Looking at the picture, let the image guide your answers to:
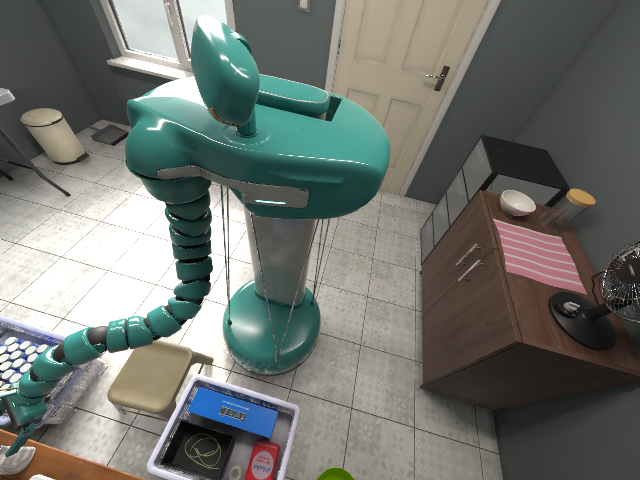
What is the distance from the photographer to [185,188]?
57.7 centimetres

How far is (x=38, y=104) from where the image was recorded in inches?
84.89

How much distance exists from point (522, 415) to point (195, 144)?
1740 mm

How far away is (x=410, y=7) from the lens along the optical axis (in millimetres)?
1522

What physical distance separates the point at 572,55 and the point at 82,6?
334.4 centimetres

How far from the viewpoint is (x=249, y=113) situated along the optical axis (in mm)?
376

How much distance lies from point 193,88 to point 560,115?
1.96 m

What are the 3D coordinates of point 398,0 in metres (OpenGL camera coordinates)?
(0.459, 1.400, -1.517)

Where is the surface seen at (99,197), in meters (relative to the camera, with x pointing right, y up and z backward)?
(-1.733, 0.334, -2.038)

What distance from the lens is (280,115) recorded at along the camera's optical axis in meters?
0.59

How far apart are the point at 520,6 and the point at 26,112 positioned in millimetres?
3409

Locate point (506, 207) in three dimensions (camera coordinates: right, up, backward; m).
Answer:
(0.861, 0.150, -1.198)

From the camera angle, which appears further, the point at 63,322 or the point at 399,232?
the point at 399,232

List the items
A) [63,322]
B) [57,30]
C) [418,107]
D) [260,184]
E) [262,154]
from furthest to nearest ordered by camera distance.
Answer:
[57,30] → [418,107] → [63,322] → [260,184] → [262,154]

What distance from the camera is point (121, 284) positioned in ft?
5.31

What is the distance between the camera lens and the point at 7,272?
1580mm

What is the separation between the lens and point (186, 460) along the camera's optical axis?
1.03m

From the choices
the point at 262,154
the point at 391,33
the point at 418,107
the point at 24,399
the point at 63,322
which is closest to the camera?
the point at 262,154

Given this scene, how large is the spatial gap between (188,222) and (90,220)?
1803 mm

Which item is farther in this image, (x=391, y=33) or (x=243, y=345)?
(x=391, y=33)

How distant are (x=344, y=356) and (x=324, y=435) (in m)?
0.39

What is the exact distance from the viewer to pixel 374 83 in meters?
1.86

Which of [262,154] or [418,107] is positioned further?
[418,107]
